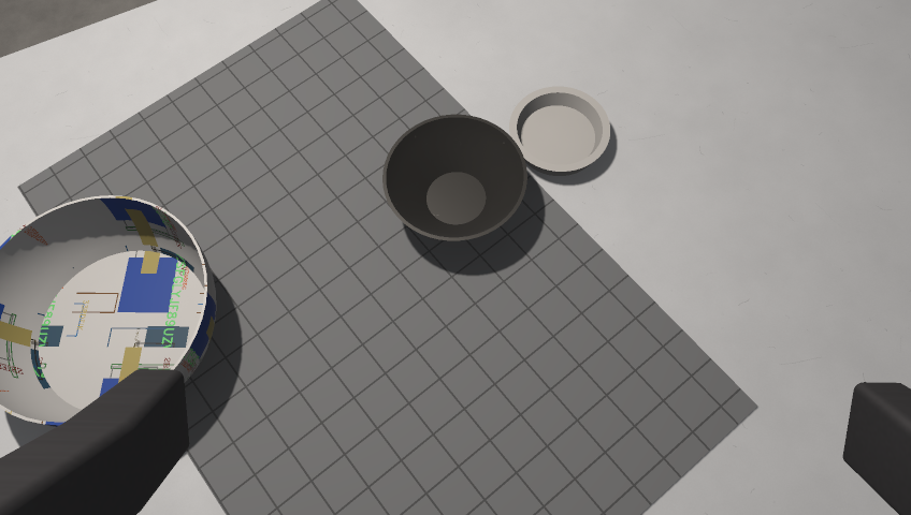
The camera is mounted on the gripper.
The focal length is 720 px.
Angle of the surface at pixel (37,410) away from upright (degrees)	16
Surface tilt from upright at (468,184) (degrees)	90
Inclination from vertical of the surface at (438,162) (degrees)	41
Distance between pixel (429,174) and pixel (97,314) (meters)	0.216
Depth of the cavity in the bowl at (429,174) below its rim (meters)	0.029
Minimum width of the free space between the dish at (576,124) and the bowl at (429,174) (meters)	0.016
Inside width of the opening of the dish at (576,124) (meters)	0.055
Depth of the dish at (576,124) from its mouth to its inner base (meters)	0.010
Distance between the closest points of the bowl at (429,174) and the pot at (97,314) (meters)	0.106
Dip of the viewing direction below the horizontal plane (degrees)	67
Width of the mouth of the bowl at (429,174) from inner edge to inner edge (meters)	0.082
